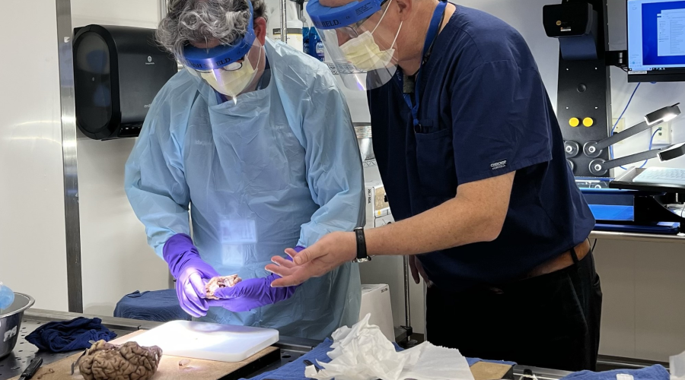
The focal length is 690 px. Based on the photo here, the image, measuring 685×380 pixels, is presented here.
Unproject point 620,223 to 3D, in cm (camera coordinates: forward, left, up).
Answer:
(278, -112, -13)

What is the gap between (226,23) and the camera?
1.44 metres

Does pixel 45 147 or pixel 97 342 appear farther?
pixel 45 147

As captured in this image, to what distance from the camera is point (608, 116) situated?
10.4ft

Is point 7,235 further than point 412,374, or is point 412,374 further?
point 7,235

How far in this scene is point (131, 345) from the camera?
1235 millimetres

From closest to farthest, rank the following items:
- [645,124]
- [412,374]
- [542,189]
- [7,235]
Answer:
[412,374], [542,189], [7,235], [645,124]

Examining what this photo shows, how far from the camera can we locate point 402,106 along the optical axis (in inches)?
61.2

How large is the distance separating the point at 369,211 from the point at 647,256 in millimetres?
1397

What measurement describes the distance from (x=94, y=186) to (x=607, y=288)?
8.27 ft

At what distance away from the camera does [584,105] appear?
10.4ft

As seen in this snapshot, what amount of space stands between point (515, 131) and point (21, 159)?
79.6 inches

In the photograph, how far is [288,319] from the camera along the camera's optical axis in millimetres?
1676

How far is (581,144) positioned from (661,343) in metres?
1.12

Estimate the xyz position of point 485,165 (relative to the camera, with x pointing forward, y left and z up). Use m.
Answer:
(1.26, -0.26, 0.05)

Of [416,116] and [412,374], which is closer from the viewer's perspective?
[412,374]

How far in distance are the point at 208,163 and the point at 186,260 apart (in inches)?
9.4

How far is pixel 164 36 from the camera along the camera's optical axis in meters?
1.51

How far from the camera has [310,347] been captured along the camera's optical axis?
4.48 ft

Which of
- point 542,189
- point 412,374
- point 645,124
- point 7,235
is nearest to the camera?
point 412,374

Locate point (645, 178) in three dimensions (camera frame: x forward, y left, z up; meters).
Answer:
(2.76, -1.21, 0.04)

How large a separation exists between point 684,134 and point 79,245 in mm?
2764

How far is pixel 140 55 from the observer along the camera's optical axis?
2912 mm
